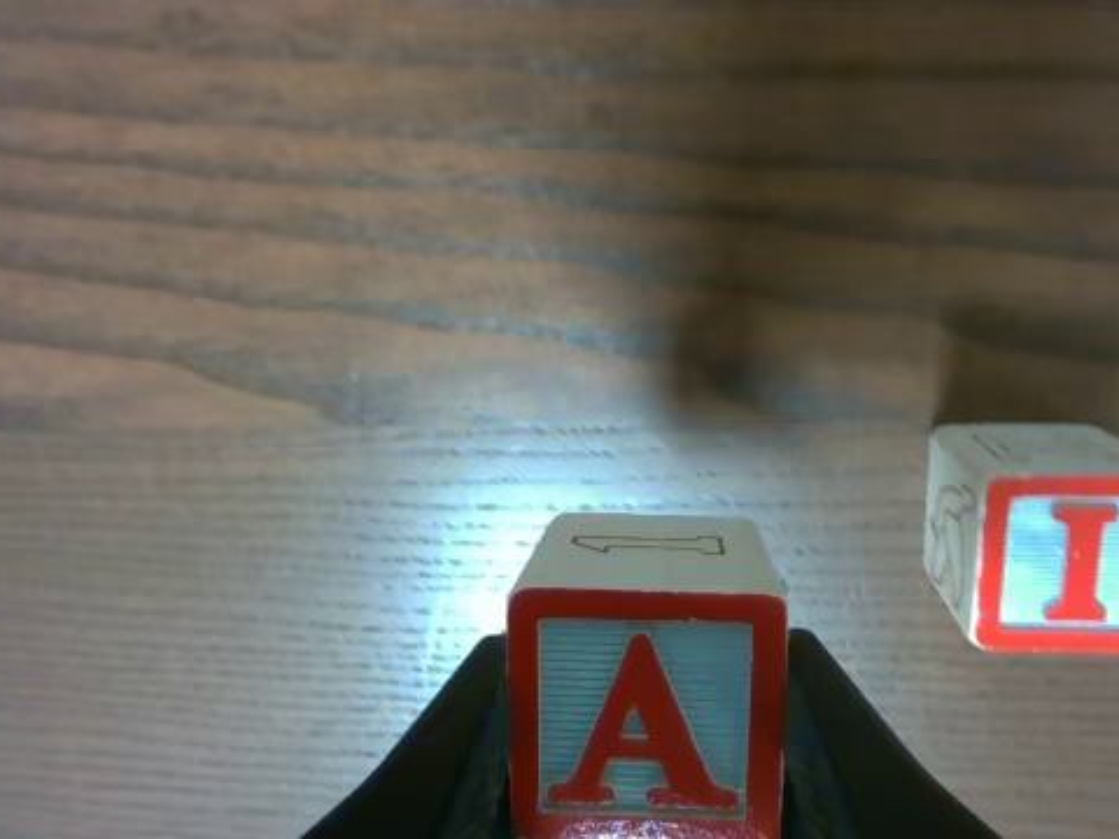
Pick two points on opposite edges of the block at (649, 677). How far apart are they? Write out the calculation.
Physical size ≈ 2.9 cm
Edges: (509, 677), (784, 677)
Size in the image = 784 - 509 = 275 px
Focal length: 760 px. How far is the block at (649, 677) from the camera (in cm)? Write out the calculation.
Depth = focal length * physical size / size in the image = 760 * 2.9 / 275 = 8.0 cm
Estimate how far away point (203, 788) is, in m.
0.183
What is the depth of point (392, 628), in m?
0.167
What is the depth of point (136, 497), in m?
0.166
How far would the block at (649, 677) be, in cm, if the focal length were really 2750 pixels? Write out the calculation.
Depth = focal length * physical size / size in the image = 2750 * 2.9 / 275 = 29.0 cm
